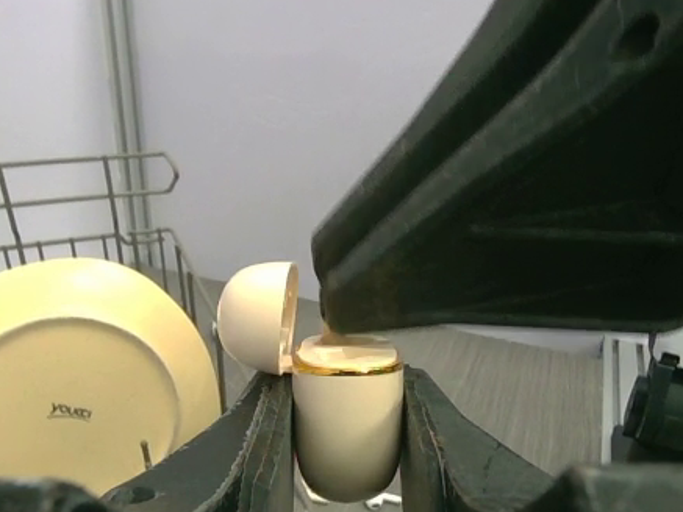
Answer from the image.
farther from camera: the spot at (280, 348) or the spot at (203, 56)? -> spot at (203, 56)
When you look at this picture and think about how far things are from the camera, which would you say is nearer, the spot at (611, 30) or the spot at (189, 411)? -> spot at (611, 30)
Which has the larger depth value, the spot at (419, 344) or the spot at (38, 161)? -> spot at (419, 344)
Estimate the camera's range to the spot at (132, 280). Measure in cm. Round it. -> 41
